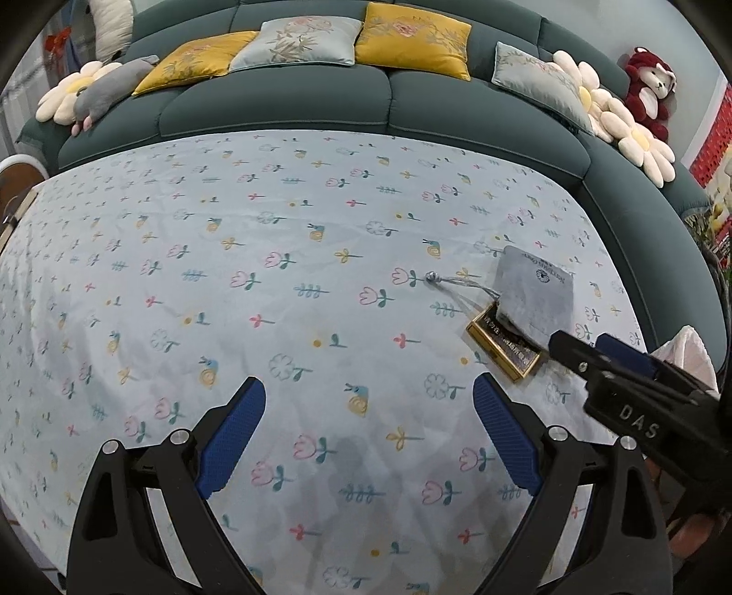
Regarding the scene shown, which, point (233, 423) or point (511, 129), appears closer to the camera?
point (233, 423)

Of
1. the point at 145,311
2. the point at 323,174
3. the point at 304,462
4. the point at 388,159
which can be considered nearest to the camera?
the point at 304,462

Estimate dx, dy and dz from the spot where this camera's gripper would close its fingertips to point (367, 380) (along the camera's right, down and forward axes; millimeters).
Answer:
(1, 16, 36)

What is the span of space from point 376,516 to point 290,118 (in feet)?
2.561

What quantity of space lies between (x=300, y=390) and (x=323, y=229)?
133 mm

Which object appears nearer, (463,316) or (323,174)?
(463,316)

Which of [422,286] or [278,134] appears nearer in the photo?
[422,286]

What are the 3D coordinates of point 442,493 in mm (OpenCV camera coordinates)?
(44, 115, 132)

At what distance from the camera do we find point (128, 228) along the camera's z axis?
0.211 meters

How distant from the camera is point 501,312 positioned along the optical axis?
179mm

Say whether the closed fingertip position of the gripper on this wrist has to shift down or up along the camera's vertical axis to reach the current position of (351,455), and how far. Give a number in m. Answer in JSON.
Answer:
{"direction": "down", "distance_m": 0.055}

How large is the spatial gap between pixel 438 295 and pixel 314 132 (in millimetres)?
276

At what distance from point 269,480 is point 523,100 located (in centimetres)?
114.2

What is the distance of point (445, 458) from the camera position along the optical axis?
5.68 inches

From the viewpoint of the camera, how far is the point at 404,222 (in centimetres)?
24.3

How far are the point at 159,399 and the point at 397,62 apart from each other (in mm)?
1041

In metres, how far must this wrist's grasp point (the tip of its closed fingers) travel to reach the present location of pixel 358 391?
0.039

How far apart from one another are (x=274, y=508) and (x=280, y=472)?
23mm

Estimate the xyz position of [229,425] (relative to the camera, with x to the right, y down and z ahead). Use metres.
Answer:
(-0.046, 0.043, 0.079)

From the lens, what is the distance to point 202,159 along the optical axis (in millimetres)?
280

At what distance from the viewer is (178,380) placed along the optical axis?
0.149 meters

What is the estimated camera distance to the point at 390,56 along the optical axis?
0.680 metres

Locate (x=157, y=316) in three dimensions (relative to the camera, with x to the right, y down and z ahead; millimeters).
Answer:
(-158, 15, 169)

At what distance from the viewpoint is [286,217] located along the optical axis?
233 millimetres

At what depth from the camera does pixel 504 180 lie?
31.1 centimetres

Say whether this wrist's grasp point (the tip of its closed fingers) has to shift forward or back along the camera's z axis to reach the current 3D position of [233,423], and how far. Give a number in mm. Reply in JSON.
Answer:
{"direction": "back", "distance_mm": 49}

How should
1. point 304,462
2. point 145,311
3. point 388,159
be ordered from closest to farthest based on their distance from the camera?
1. point 304,462
2. point 145,311
3. point 388,159
